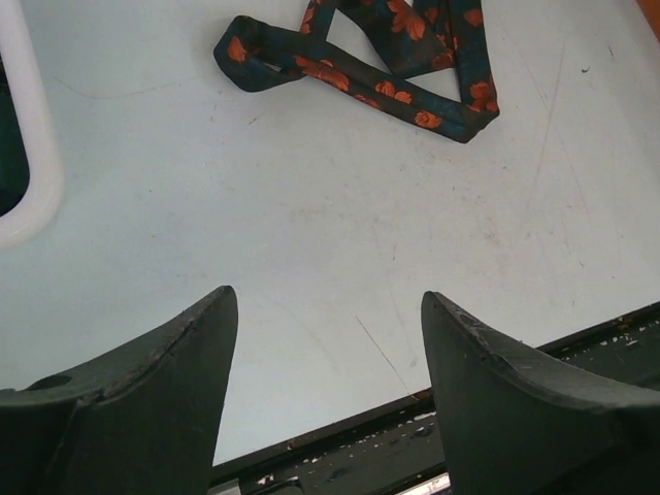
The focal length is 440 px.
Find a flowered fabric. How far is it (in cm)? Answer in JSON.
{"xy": [427, 38], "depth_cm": 39.1}
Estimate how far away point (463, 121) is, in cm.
38.7
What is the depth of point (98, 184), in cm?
34.6
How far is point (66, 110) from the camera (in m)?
0.352
